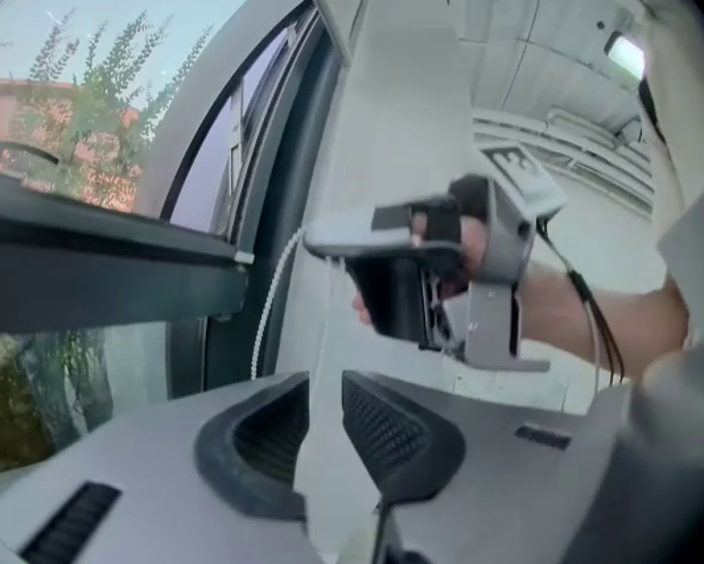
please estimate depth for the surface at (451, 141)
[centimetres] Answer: 23.1
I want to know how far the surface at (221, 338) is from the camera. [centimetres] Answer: 27.6
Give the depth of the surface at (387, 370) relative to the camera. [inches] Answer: 10.1
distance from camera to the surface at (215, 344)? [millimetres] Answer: 280
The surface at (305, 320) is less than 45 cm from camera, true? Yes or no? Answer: yes
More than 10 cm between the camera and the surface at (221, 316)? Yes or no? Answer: yes
